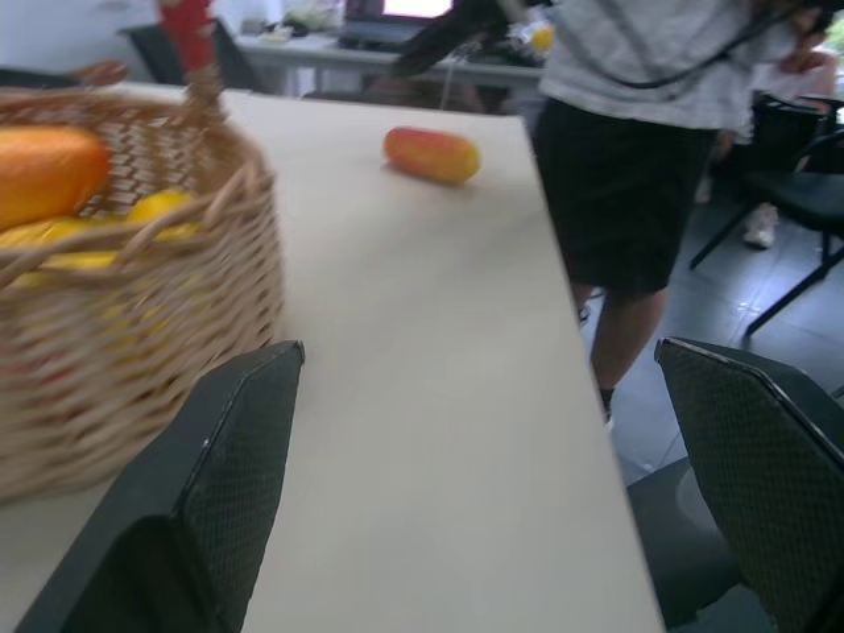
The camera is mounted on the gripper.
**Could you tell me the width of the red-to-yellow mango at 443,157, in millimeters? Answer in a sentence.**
Width-wise, the red-to-yellow mango at 443,157 comes in at 49 mm.

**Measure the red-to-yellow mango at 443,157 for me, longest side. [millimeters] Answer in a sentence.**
The real-world length of the red-to-yellow mango at 443,157 comes to approximately 101 mm.

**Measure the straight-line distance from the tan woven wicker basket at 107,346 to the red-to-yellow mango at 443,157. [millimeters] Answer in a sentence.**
The Euclidean distance from the tan woven wicker basket at 107,346 to the red-to-yellow mango at 443,157 measures 398 mm.

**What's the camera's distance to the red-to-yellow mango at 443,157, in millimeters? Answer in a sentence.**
Looking through the camera, the red-to-yellow mango at 443,157 is about 507 mm away.

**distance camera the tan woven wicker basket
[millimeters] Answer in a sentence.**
The camera is separated from the tan woven wicker basket by 167 mm.

